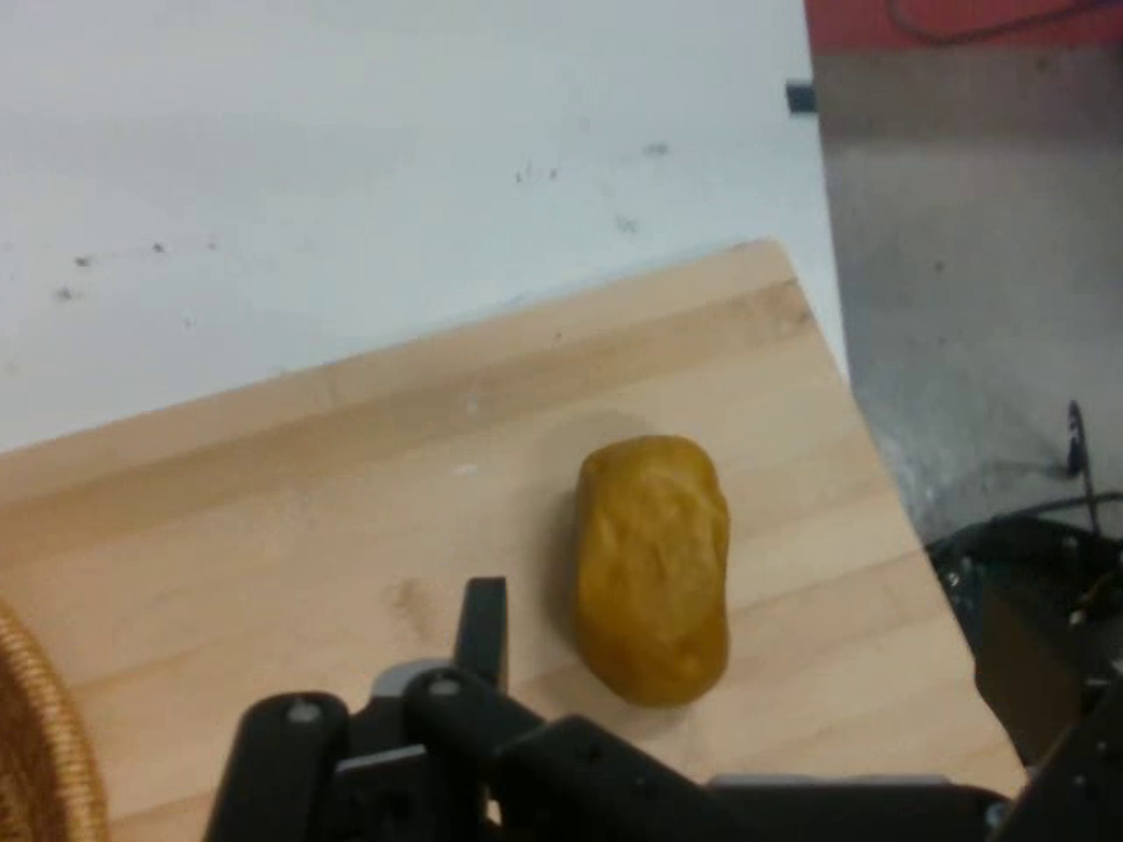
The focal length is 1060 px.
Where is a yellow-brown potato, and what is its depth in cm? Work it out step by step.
Location: (653, 513)
Endpoints: (650, 704), (654, 437)
Apparent size = √((654 − 650)² + (704 − 437)²) = 267 px
True size ≈ 8.8 cm
Depth = focal length × true size ÷ apparent size = 1060 × 8.8 ÷ 267 = 34.9 cm
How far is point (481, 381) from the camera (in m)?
0.407
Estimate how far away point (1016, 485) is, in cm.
100.7
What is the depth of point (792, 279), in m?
0.433
